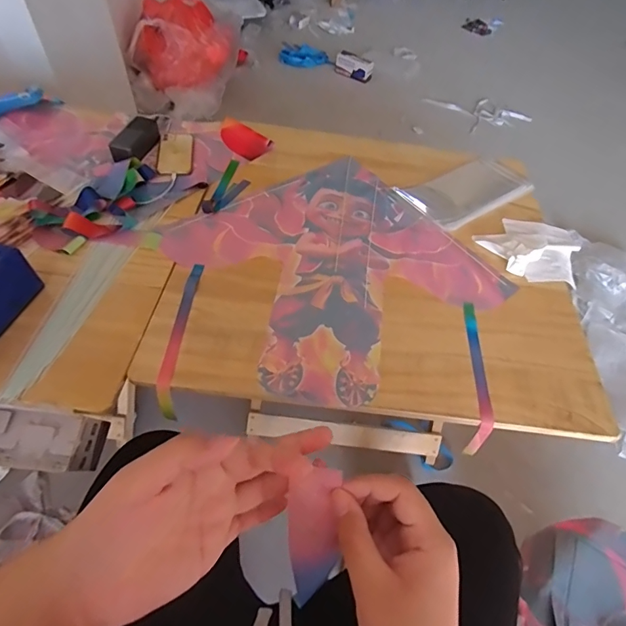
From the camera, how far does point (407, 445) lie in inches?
42.17

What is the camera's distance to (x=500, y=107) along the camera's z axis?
2.12 m

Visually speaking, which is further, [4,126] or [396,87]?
[396,87]

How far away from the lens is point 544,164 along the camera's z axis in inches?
73.58

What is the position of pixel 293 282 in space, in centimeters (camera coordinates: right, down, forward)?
(-3.3, -5.9, 78.4)

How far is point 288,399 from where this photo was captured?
654 millimetres

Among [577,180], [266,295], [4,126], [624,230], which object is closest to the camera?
[266,295]

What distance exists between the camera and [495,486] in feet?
3.46

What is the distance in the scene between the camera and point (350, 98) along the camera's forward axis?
2.16 meters

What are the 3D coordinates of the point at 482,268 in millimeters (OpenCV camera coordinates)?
(348, -93, 833)

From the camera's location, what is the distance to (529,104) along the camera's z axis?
2136 millimetres

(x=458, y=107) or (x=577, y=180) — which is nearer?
(x=577, y=180)

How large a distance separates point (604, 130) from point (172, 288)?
2350mm

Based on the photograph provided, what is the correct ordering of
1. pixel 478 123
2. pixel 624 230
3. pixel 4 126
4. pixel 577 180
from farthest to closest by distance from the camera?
pixel 478 123 → pixel 577 180 → pixel 624 230 → pixel 4 126

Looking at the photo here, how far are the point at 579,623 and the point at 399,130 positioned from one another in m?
1.96

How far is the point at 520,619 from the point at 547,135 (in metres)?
2.12

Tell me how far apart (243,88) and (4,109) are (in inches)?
50.67

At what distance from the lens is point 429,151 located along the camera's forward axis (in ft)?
3.46

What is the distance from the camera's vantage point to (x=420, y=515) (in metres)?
0.29

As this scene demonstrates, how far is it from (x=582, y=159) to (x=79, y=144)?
2.08 m

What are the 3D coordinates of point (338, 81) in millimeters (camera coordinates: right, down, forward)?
(148, -1273, 2223)

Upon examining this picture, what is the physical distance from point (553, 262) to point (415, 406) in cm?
47.1

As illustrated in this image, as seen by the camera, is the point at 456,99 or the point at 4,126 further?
the point at 456,99
